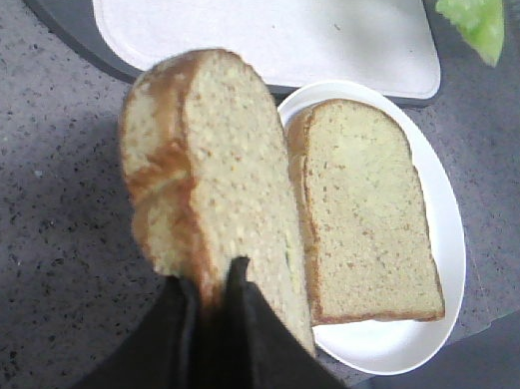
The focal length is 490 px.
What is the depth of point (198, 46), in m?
0.288
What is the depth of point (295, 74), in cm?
32.6
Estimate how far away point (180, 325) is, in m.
0.093
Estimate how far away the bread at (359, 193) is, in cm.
30.5
